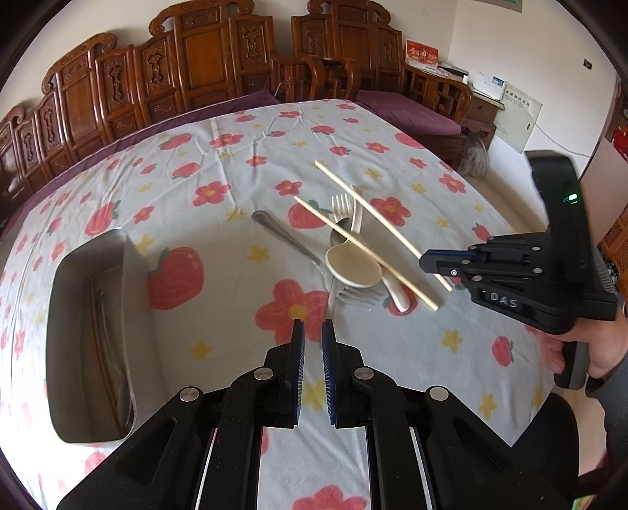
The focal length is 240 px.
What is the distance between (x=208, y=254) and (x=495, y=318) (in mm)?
326

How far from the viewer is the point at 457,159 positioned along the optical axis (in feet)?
3.371

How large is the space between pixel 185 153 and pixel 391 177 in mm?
375

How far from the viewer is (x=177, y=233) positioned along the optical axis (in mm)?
260

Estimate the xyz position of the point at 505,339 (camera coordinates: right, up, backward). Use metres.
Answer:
(0.210, -0.080, -0.194)

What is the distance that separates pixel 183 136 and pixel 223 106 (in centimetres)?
59.9

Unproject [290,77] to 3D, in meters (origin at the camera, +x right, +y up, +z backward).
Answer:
(-0.093, 0.752, -0.739)

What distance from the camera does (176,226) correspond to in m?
0.266

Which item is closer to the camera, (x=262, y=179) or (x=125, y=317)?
(x=125, y=317)

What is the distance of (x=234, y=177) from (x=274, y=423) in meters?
0.335

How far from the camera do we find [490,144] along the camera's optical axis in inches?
47.70

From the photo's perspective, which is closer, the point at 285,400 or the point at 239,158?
the point at 285,400

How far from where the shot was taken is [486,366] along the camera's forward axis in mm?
179

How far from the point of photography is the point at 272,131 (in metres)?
0.427

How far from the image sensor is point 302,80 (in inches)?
26.33

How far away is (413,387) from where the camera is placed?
0.568 ft

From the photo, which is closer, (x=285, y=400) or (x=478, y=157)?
(x=285, y=400)

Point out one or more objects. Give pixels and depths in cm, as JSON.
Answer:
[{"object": "white spoon", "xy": [353, 266], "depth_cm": 21.9}, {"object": "metal fork", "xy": [283, 235], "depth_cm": 26.2}, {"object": "grey metal tray", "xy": [130, 274], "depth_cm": 17.2}]
